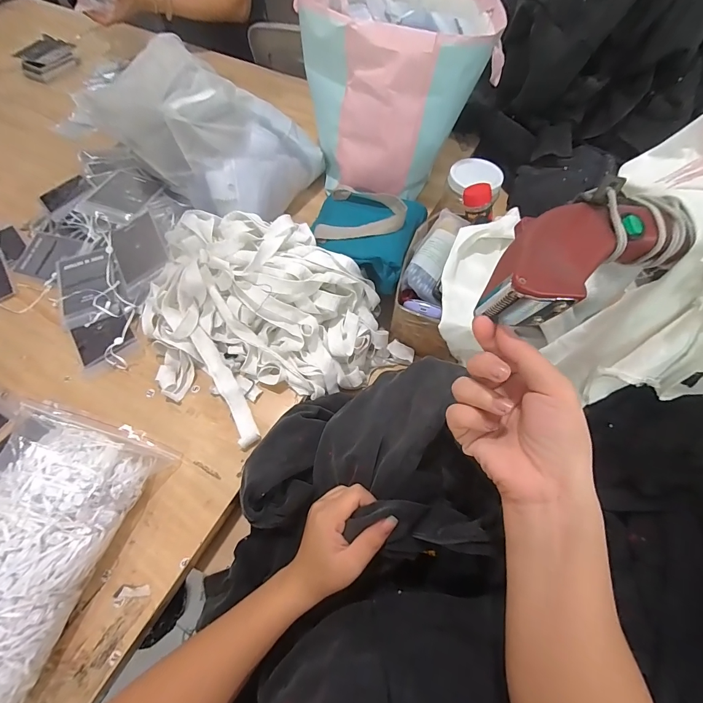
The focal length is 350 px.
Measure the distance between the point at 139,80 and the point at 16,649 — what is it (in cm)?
76.9

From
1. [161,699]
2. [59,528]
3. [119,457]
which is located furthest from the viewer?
[119,457]

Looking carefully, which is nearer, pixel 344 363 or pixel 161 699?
pixel 161 699

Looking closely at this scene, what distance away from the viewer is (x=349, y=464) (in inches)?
15.59

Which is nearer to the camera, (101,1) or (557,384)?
(557,384)

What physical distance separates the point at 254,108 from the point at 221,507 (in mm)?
613

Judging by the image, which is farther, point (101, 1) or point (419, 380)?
point (101, 1)

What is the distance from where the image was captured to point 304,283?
0.46 meters

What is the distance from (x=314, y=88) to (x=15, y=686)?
83.2 centimetres

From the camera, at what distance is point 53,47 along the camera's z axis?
0.93 m

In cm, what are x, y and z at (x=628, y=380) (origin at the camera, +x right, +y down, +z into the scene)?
(25.2, 2.6, 32.0)

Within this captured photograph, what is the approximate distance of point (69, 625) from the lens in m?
0.36

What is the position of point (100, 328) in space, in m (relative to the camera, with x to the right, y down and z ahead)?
(-0.376, -0.035, 0.527)

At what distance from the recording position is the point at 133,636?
1.173 ft

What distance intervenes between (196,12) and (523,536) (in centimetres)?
133.8

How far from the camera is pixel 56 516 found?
34.8 cm

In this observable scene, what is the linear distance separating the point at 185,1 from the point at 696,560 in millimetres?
1468

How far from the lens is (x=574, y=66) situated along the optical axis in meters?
0.62

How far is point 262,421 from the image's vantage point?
46.5cm

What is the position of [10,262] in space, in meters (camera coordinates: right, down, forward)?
(-0.582, -0.152, 0.601)

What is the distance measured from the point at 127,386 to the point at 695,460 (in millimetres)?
706

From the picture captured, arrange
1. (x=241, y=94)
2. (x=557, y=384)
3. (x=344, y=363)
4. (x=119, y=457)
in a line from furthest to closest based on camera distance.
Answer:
(x=241, y=94), (x=344, y=363), (x=119, y=457), (x=557, y=384)

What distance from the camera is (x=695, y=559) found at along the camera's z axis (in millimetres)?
365
